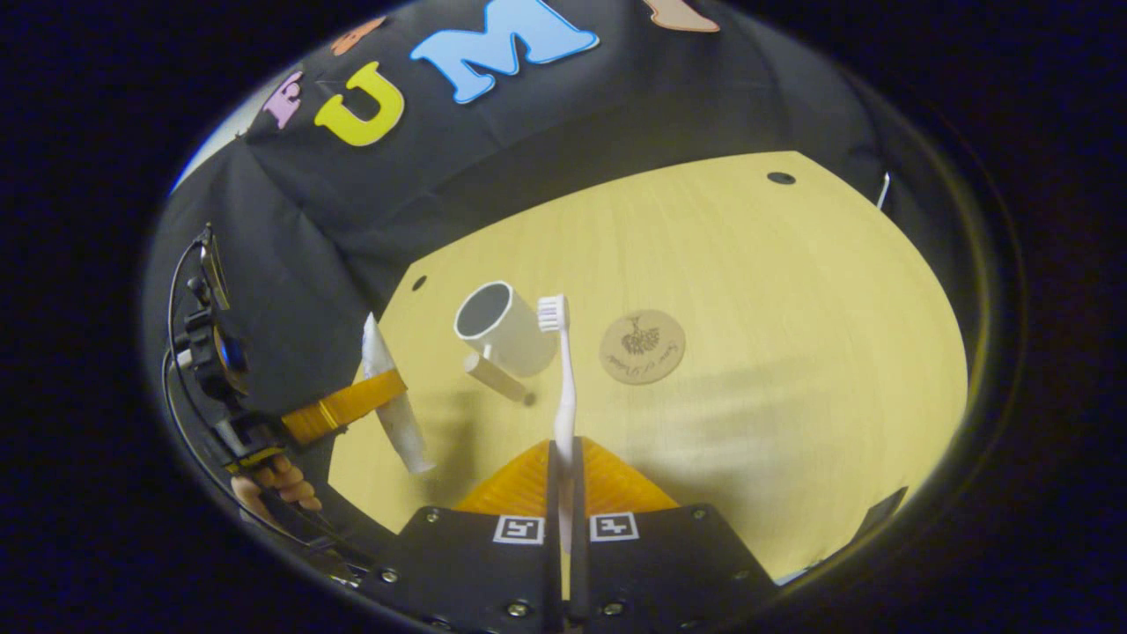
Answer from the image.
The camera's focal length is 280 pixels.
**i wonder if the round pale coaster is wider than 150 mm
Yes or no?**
No

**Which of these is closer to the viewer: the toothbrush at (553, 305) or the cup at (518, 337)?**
The toothbrush

